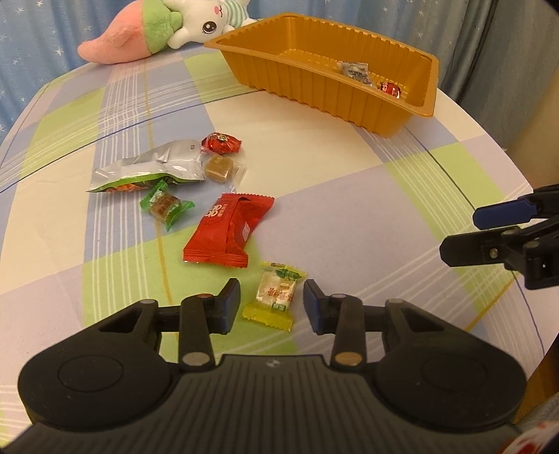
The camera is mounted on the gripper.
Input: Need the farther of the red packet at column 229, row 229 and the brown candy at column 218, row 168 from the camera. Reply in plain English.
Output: The brown candy is the more distant one.
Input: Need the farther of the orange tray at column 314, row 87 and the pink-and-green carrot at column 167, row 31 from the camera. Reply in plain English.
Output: The pink-and-green carrot is the more distant one.
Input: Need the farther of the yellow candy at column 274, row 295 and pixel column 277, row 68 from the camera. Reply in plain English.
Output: Pixel column 277, row 68 is the more distant one.
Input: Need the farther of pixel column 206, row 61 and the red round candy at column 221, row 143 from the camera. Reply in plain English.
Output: Pixel column 206, row 61 is the more distant one.
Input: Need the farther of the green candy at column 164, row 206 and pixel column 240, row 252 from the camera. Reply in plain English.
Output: The green candy at column 164, row 206 is the more distant one.
